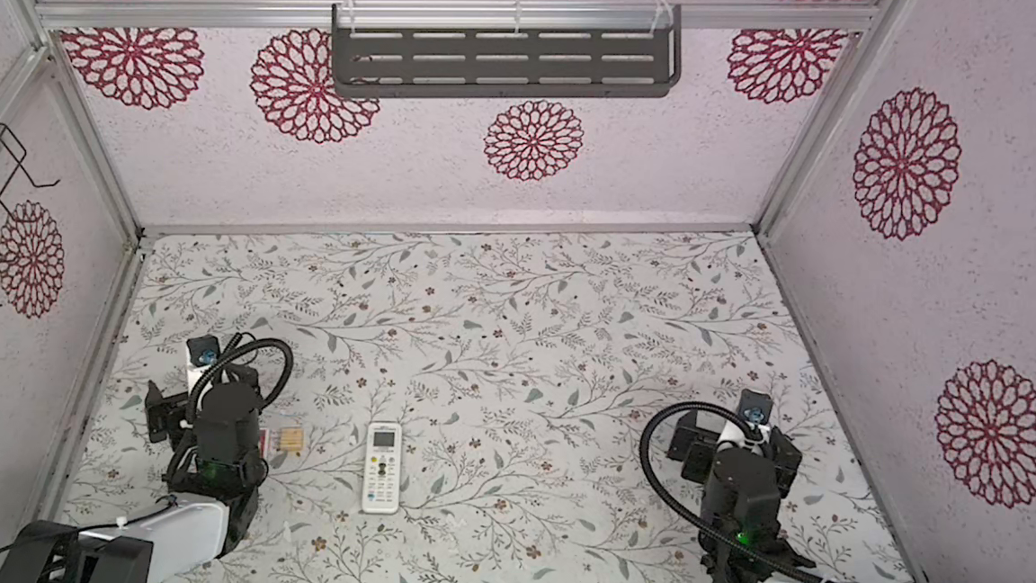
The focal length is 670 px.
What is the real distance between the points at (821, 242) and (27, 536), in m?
1.20
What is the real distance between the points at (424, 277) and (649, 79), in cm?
47.5
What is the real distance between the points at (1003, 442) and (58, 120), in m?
1.35
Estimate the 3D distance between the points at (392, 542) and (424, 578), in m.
0.06
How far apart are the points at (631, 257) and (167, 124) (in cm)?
83.0
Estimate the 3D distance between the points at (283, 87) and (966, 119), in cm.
93.3
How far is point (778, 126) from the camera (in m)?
1.12
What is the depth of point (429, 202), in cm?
125.4
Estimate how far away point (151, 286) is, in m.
1.16
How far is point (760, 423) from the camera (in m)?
0.73
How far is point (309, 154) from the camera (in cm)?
115.4
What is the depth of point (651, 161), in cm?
117.8
